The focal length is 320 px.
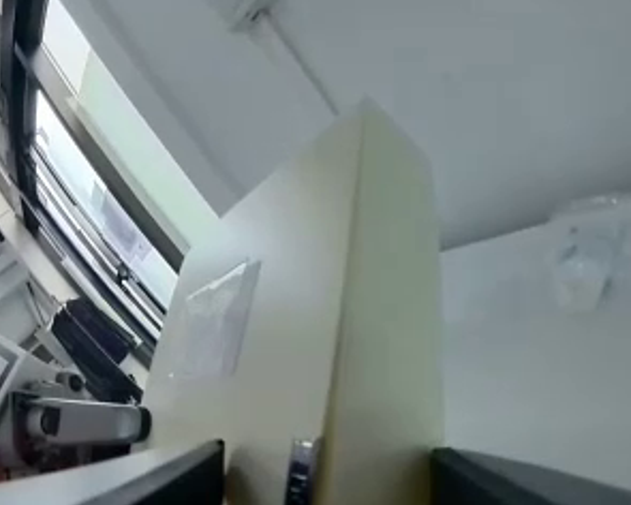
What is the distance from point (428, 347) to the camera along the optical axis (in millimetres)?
93

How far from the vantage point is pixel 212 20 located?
0.485 m

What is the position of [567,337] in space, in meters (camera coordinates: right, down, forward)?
(0.192, 0.060, 0.200)

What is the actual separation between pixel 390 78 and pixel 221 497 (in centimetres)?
47.2

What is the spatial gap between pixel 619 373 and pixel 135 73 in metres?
0.865

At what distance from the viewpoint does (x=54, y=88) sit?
1333 millimetres

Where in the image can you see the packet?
(336, 319)

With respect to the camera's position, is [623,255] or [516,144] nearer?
[623,255]

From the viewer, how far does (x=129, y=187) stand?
1.485 m

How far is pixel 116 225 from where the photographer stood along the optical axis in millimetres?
1736

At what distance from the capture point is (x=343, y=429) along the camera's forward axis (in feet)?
0.225

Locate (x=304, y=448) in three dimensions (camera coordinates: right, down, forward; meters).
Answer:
(-0.003, 0.047, 0.069)

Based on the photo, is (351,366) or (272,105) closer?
(351,366)

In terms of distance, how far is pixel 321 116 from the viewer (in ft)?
1.620

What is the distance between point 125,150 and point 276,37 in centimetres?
126.1

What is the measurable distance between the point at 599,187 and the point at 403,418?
0.422 meters

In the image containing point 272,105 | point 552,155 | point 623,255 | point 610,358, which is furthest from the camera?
point 272,105

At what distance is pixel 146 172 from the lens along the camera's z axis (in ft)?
4.606
